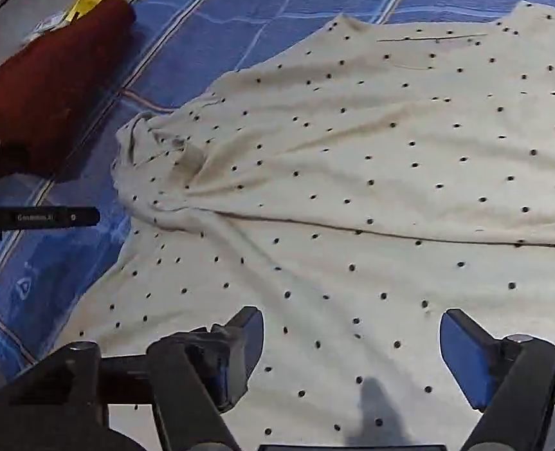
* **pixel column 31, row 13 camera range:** 243.8 cm
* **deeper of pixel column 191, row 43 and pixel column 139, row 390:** Pixel column 191, row 43
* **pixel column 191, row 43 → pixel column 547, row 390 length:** 61.6 cm
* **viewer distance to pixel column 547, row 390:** 6.8 cm
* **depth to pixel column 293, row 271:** 32.7 cm
